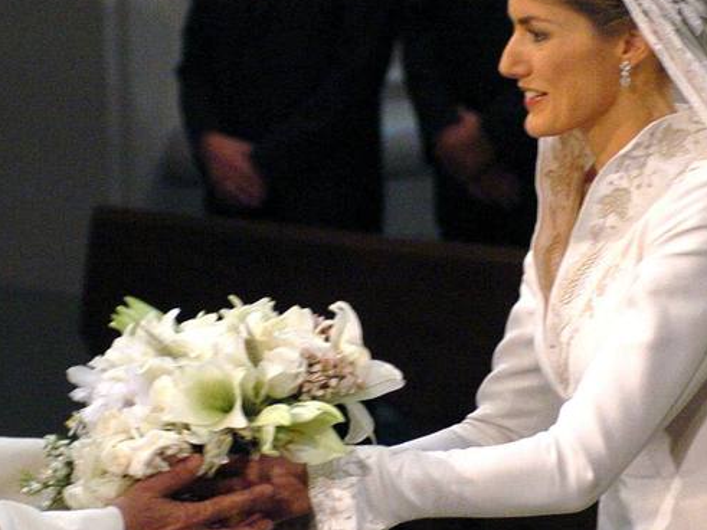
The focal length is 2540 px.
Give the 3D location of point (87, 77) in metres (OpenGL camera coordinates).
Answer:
(-0.83, 0.58, -7.88)

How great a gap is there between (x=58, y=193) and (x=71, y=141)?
188mm

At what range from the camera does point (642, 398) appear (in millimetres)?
3043

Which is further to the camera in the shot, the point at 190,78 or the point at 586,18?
the point at 190,78

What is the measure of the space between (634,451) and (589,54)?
22.1 inches

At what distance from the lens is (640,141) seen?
328 centimetres

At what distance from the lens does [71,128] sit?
7946 millimetres

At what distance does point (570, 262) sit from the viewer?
3.32m

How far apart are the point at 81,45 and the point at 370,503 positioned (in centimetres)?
500

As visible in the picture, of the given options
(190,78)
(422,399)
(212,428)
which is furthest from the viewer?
(190,78)

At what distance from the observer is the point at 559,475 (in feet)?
9.91

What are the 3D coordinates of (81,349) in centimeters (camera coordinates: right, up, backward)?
(-84, -26, -784)

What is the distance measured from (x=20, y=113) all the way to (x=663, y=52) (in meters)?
5.12

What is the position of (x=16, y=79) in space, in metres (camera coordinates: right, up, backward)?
(-1.08, 0.59, -8.15)

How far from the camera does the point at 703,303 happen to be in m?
3.08

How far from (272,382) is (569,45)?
625 mm

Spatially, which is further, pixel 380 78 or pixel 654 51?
pixel 380 78

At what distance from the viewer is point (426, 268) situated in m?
6.02

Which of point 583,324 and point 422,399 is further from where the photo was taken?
point 422,399

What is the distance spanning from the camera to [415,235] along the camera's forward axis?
8.00 metres

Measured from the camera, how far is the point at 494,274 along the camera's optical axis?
5.88m

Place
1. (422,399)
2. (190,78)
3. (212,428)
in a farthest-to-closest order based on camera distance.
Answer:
(190,78), (422,399), (212,428)

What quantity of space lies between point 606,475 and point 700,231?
324 millimetres
